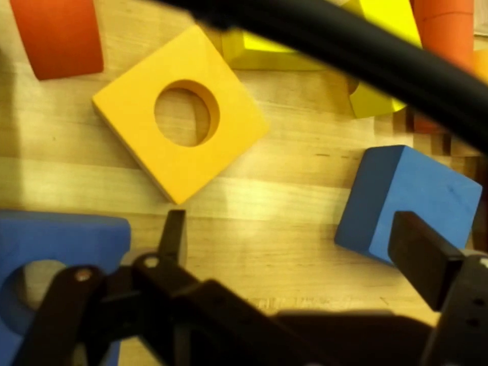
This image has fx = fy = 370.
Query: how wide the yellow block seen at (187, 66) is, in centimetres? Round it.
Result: Approximately 8 centimeters.
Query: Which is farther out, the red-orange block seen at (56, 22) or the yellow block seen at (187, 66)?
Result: The yellow block.
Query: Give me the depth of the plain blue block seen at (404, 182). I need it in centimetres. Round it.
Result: Approximately 25 centimeters.
